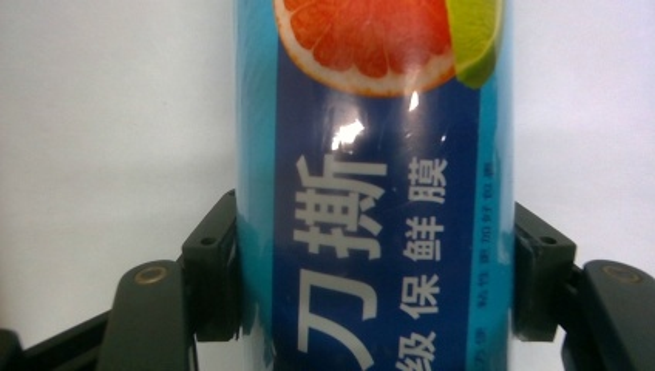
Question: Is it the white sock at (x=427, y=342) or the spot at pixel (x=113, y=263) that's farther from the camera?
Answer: I don't see any white sock in this image.

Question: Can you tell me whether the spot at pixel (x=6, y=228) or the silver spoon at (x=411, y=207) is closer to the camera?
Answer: I'd need a view that shows the silver spoon, and this one doesn't.

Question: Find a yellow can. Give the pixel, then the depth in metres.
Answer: The camera can't see the yellow can from here.

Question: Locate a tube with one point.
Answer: (x=371, y=155)

